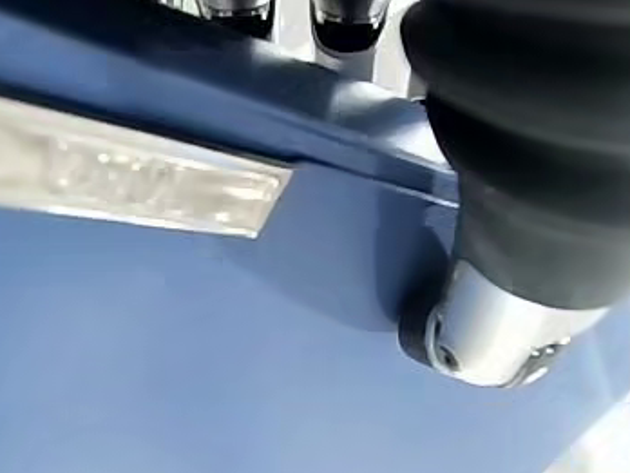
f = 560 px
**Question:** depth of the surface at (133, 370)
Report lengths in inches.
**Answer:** 4 inches.

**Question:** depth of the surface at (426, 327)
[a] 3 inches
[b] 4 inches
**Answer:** b

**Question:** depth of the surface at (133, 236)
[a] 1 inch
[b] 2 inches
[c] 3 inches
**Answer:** c

